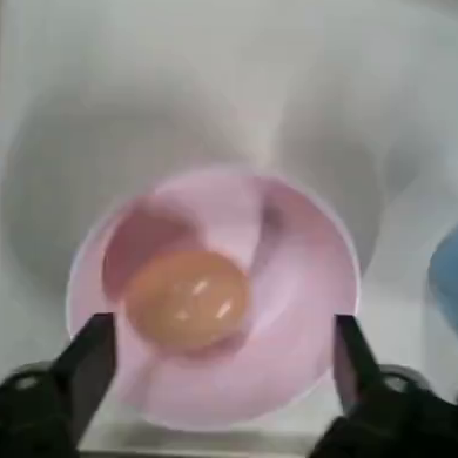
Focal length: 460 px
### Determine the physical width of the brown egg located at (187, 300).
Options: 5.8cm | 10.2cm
5.8cm

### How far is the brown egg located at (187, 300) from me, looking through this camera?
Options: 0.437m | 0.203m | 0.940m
0.203m

